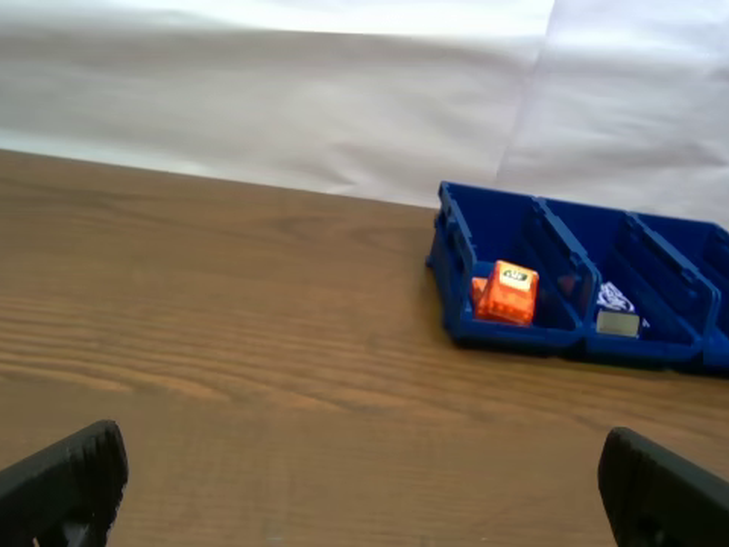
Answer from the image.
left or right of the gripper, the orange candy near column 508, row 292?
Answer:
right
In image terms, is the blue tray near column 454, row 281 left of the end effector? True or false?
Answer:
false
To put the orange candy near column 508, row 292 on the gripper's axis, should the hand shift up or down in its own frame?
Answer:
down
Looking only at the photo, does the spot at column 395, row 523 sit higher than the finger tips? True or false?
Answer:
false
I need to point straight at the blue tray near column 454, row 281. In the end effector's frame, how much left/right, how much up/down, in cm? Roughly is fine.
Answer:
right: 6, then down: 11
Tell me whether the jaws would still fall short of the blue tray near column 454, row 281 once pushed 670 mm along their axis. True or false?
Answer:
false
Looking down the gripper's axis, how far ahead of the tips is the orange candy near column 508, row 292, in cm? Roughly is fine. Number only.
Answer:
28
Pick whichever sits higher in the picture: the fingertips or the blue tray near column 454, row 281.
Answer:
the blue tray near column 454, row 281
